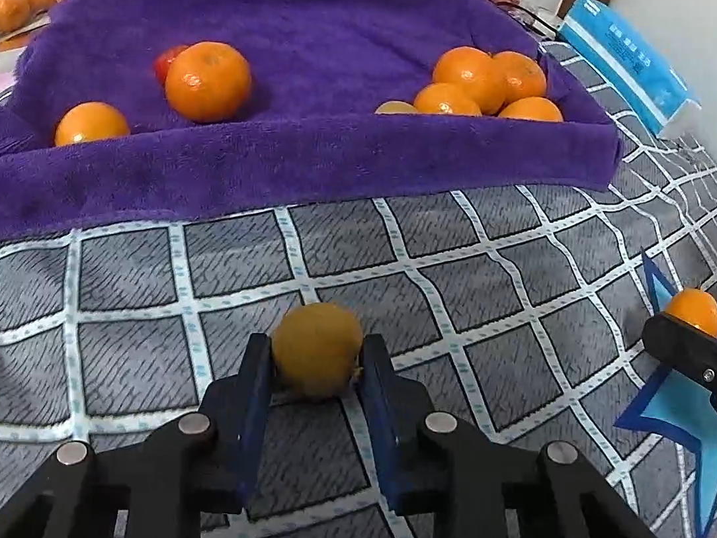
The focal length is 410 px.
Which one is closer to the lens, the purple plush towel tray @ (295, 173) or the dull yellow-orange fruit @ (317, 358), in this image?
the dull yellow-orange fruit
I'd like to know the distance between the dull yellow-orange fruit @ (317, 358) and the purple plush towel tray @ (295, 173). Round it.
7 cm
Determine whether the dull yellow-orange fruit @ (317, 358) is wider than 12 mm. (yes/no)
yes
